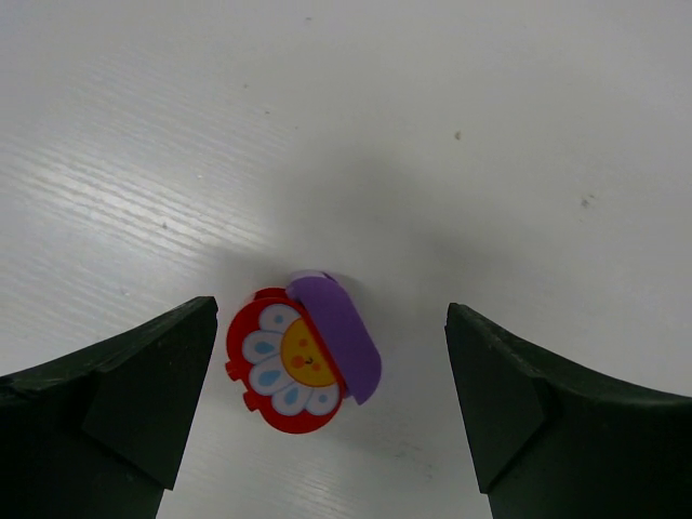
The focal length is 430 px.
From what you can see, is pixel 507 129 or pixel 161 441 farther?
pixel 507 129

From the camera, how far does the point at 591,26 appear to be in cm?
22.5

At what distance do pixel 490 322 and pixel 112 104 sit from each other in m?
0.189

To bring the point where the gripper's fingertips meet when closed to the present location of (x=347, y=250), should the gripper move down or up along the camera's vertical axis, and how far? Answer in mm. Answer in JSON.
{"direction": "up", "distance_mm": 23}

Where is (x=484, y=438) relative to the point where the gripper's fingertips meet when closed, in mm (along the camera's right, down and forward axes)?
(41, 28, -43)

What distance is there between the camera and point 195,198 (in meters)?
0.203

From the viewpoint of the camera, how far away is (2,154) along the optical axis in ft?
0.622

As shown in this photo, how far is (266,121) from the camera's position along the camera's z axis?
0.205m

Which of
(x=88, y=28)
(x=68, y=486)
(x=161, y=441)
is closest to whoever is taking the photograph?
(x=68, y=486)

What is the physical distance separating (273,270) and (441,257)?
8.7cm

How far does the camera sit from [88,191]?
0.642 feet

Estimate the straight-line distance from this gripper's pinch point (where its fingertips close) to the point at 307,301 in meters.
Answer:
0.033

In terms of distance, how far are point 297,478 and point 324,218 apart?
135mm

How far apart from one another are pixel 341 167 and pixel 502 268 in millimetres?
101

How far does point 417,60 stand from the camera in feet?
0.700

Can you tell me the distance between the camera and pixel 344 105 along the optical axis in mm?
210

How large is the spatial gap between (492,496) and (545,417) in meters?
0.040

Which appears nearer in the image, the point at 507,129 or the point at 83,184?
the point at 83,184

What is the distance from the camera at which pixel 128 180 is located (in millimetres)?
198

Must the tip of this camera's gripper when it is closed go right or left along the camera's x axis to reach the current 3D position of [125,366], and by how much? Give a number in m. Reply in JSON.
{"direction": "left", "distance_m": 0.041}

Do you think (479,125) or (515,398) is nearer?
(515,398)

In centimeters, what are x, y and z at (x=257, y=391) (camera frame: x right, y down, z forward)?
(-3.8, 5.5, 18.1)

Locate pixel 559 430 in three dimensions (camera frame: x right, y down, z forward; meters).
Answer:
(0.036, 0.028, 0.070)

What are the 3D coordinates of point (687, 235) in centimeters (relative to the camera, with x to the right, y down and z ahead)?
(19.7, -1.6, 24.2)

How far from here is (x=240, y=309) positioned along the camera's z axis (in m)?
0.179

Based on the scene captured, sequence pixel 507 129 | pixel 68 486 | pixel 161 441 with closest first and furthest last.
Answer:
pixel 68 486, pixel 161 441, pixel 507 129

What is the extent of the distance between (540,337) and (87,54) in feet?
0.876
